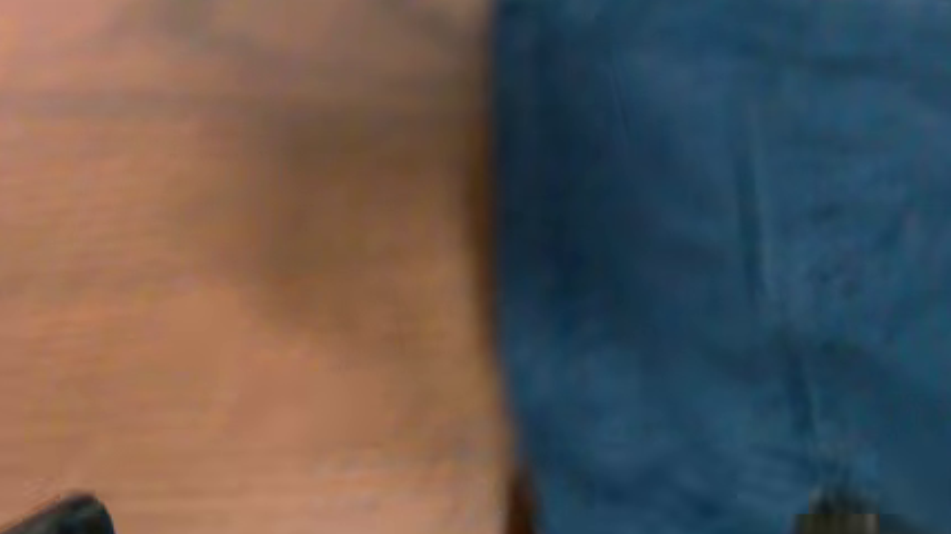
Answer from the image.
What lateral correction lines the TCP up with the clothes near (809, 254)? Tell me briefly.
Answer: Probably 13.3 centimetres to the right.
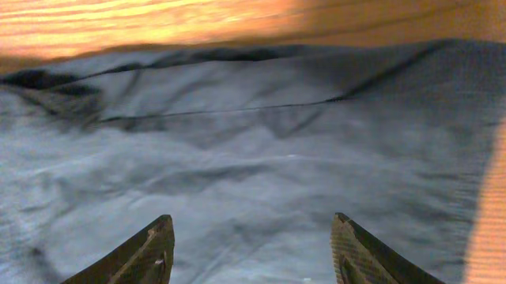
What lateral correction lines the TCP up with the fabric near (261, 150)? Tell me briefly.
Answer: Probably 0.8 centimetres to the right.
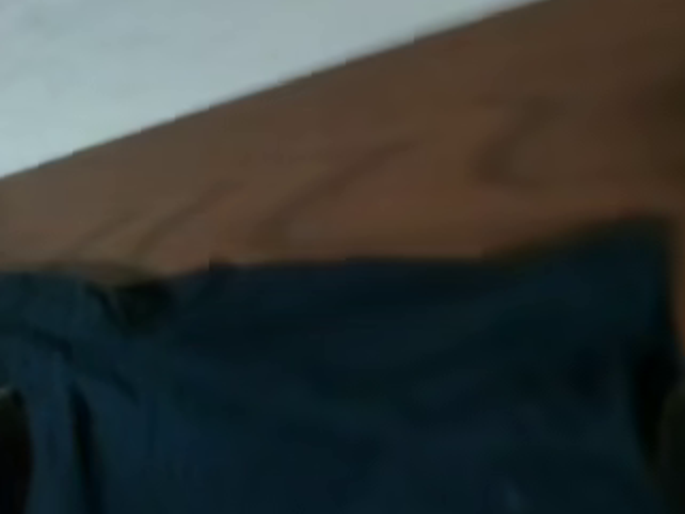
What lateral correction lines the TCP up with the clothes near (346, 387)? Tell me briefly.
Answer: Probably 0.2 centimetres to the right.
